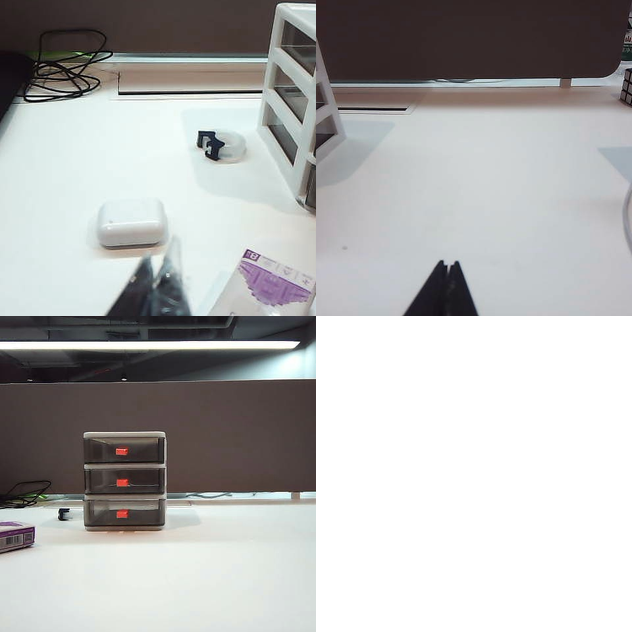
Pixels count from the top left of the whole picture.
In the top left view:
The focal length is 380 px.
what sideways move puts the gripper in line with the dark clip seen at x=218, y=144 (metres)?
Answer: I need to move sideways to line up with the dark clip seen at x=218, y=144, and the move is 0.034 metres right.
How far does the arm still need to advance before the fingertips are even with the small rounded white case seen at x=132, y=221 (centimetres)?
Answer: The small rounded white case seen at x=132, y=221 lies ahead of the gripper tips, along the gripper axis, by 15.9 centimetres.
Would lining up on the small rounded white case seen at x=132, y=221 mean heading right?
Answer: no
